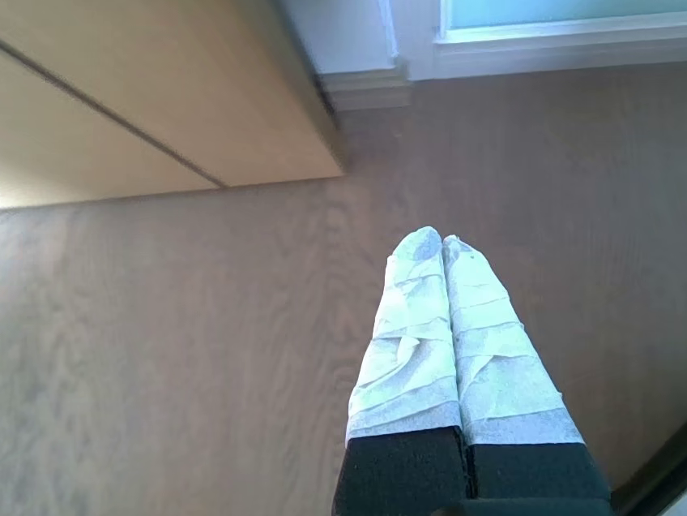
What depth does the camera see the light wood cabinet at (110, 96) at? Roughly is fine.
=> Its depth is about 17 inches.
What depth does the camera see the spot at (543, 280) at? Roughly is fine.
=> Its depth is about 25 inches.
What depth does the camera see the spot at (186, 152) at? Roughly is fine.
=> Its depth is about 22 inches.
What depth does the camera see the spot at (602, 16) at? Roughly is fine.
=> Its depth is about 23 inches.
What depth does the camera see the spot at (124, 155) at? Roughly is fine.
=> Its depth is about 22 inches.
What depth does the camera see the spot at (27, 449) at? Roughly is fine.
=> Its depth is about 29 inches.
